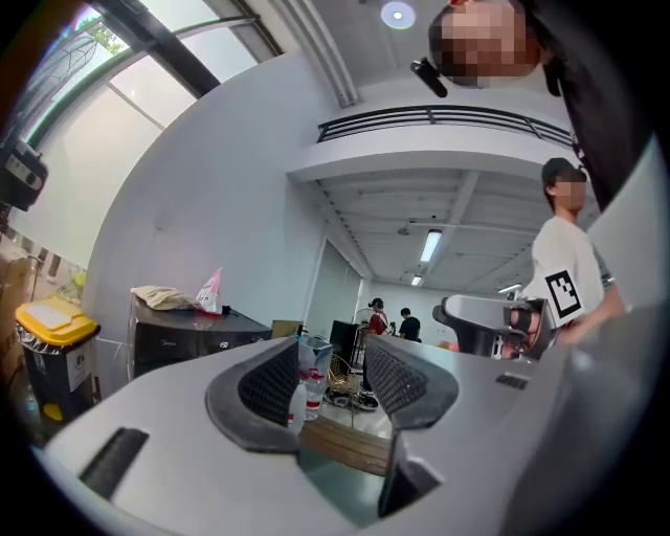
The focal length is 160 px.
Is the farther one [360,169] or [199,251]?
[360,169]

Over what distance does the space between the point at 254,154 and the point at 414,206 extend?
82.89 inches

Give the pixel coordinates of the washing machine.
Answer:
(188,340)

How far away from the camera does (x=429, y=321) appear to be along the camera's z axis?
4.488 m

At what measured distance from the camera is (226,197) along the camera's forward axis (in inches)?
43.16

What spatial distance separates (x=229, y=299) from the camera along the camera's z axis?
121.9cm

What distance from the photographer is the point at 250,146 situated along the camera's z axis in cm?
117.9

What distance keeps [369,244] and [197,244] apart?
10.821 feet

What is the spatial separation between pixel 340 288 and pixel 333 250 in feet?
3.426

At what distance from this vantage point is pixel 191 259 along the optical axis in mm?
907

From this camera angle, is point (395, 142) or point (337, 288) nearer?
point (395, 142)

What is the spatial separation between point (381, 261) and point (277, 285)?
11.113 ft

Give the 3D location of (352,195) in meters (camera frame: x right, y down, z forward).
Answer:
(0.271, -1.008, 2.193)

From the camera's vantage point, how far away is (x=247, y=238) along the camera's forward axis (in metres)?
1.340

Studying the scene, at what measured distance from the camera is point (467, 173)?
46.21 inches

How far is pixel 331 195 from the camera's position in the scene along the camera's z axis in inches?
90.67

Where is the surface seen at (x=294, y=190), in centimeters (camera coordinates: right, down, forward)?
(-48.7, -92.5, 183.5)
